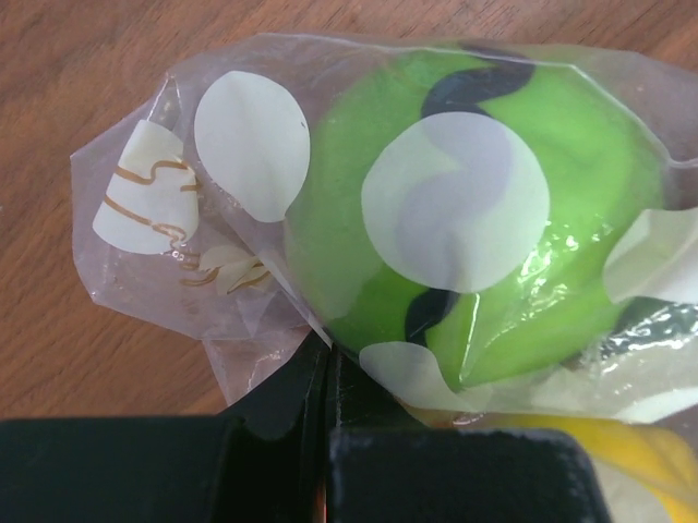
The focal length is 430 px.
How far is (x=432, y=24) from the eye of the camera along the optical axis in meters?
0.123

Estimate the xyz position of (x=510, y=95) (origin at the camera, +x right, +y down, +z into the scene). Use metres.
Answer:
(0.030, -0.032, 0.080)

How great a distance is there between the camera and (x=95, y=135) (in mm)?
132

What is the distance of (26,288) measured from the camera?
152mm

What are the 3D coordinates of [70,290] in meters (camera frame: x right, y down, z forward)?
(-0.104, 0.009, 0.153)

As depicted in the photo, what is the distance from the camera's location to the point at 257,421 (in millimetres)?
71

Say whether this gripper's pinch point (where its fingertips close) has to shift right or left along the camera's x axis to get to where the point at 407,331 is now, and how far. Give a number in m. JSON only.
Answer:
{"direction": "right", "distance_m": 0.019}

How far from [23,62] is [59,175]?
33mm

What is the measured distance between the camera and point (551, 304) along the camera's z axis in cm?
8.1

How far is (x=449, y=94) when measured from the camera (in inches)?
3.24

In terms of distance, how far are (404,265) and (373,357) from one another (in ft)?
0.081

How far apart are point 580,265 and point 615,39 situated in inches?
3.56

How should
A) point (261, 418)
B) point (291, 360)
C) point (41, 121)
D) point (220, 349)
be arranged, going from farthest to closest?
point (220, 349)
point (41, 121)
point (291, 360)
point (261, 418)

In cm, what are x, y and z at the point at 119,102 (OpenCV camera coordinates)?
(-7.2, -5.0, 12.9)

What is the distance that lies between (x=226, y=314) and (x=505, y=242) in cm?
10.2

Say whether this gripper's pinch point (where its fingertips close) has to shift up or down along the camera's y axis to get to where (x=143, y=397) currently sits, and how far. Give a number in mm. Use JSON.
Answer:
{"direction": "down", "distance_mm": 30}

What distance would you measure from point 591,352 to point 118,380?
0.556 feet

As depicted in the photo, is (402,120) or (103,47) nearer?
(402,120)

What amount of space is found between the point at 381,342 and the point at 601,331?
0.045 metres

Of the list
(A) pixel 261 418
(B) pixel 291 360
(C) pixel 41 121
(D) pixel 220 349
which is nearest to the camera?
(A) pixel 261 418

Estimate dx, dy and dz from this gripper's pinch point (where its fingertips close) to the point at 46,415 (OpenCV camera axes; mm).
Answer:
(-122, 39, 28)

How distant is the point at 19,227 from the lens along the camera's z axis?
143mm

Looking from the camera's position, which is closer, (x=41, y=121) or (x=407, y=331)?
(x=407, y=331)

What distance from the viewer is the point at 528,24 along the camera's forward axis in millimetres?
124

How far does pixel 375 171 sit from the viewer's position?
8.2 centimetres

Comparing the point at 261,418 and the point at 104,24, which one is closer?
the point at 261,418

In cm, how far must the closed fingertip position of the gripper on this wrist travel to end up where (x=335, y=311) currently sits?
5.5
